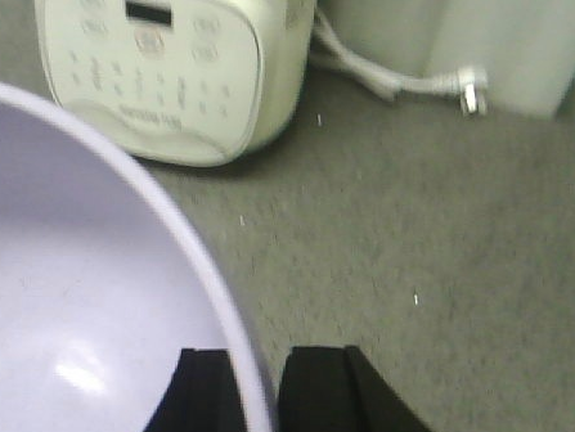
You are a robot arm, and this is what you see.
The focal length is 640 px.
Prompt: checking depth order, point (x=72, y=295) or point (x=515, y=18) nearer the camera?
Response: point (x=72, y=295)

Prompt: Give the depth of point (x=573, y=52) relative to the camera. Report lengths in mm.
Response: 585

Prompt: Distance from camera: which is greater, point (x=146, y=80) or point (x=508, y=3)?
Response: point (x=508, y=3)

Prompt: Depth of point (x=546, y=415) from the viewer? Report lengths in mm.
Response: 408

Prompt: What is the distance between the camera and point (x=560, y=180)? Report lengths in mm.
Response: 574

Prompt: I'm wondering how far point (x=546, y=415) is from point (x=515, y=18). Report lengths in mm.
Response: 349

